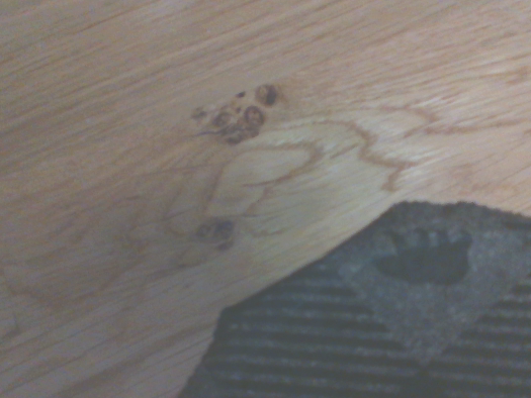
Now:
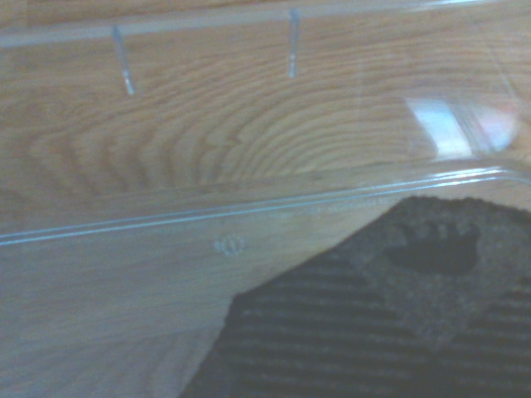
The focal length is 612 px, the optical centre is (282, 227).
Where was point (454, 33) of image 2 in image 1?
out of view
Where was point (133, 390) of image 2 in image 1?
out of view
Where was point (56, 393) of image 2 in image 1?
out of view
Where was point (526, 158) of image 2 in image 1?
out of view
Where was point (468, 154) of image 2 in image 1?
out of view
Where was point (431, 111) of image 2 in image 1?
out of view
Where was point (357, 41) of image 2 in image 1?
out of view
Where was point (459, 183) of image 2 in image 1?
out of view
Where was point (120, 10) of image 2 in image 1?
out of view
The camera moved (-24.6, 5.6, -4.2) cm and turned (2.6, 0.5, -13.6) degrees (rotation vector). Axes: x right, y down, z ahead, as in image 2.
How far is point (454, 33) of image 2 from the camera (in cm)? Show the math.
Same point in image 1: out of view, so can't triangulate
Depth ≈ 23.8 cm
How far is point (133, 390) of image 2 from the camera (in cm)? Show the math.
Same point in image 1: out of view, so can't triangulate
Depth ≈ 18.1 cm
